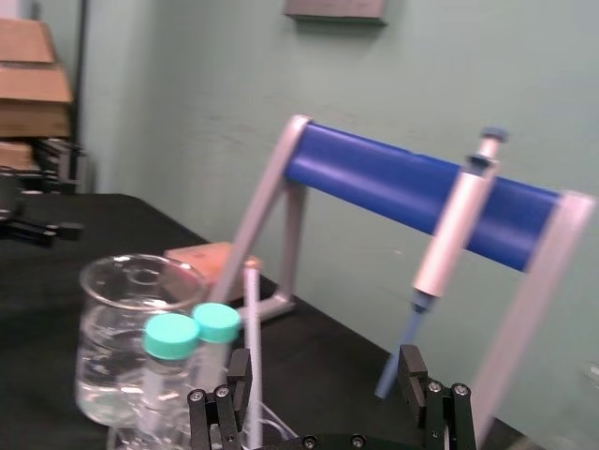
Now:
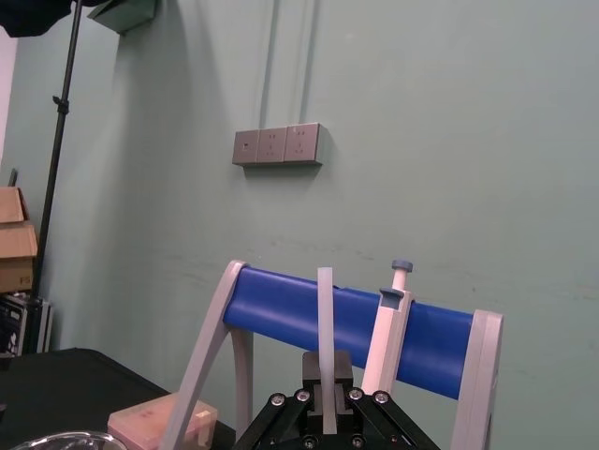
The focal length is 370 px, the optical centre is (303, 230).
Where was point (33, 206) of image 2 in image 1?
[62, 47]
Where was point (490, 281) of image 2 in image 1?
[550, 176]
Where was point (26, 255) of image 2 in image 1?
[58, 100]
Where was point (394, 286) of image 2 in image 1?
[485, 154]
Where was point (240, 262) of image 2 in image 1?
[304, 118]
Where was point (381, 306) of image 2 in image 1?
[467, 173]
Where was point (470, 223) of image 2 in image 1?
[545, 111]
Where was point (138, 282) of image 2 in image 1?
[173, 139]
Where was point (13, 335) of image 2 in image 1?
[53, 177]
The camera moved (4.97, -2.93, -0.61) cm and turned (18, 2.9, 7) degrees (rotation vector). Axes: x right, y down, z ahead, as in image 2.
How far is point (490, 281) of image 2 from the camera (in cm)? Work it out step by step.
Same point in image 1: (550, 176)
Lens distortion: small
Without the rotation = (550, 176) rotated by (-18, -2.9, -7) degrees = (521, 265)
Parallax in x = 521 - 490 = 31 px
Pixels from centre = 521 - 303 = 218 px
Depth = (focal length * move right - pixels from centre * move ahead) / parallax = (370 * 4.97 - 218 * (-0.61)) / 31 = (1838.9 - (-132.98)) / 31 = 1971.88 / 31 = 63.6 cm
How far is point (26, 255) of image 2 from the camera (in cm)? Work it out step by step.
Same point in image 1: (58, 100)
Lens distortion: small
Without the rotation = (58, 100) rotated by (-18, -2.9, -7) degrees = (35, 250)
Parallax in x = 35 - 26 = 9 px, too small to triangulate
Estimated depth ≈ 160.7 cm
